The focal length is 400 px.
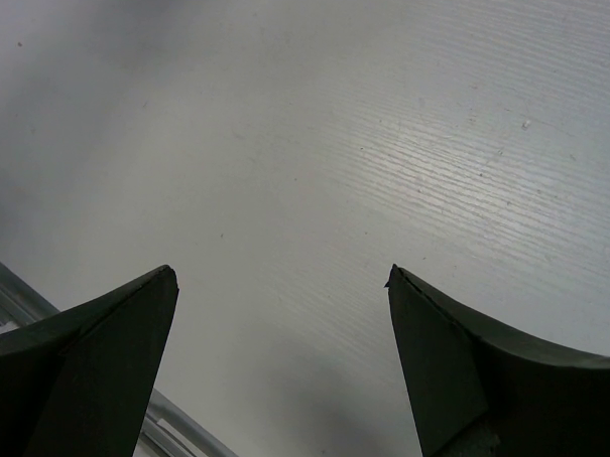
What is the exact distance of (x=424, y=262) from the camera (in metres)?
0.25

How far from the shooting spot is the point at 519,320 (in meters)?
0.23

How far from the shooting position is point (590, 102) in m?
0.23

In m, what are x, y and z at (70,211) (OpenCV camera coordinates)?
(-0.219, -0.015, 0.362)

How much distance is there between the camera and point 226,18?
325 millimetres

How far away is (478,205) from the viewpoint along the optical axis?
0.24 meters

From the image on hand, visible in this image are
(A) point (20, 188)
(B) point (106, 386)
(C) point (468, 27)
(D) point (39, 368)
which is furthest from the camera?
(A) point (20, 188)

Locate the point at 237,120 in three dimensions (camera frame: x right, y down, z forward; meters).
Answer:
(-0.053, -0.085, 0.310)

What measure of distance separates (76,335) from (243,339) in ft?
0.70

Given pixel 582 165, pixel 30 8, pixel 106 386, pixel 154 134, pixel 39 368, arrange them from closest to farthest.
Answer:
pixel 39 368 → pixel 106 386 → pixel 582 165 → pixel 154 134 → pixel 30 8

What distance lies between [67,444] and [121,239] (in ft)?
0.93

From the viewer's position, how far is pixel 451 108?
0.837 feet

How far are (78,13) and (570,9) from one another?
42.3 cm

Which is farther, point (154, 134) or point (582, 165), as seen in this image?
point (154, 134)

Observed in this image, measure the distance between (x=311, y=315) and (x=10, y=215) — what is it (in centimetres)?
33.4

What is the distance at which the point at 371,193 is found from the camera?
26.6cm

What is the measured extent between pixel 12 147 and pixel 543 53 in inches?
18.79

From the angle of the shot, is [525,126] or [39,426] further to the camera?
[525,126]

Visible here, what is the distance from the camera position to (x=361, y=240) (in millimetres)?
265

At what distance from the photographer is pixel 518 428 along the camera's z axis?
6.4 cm

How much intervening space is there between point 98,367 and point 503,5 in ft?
0.97

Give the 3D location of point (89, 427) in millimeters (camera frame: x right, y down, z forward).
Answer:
(-49, 45, 87)

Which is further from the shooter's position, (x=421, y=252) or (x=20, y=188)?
(x=20, y=188)
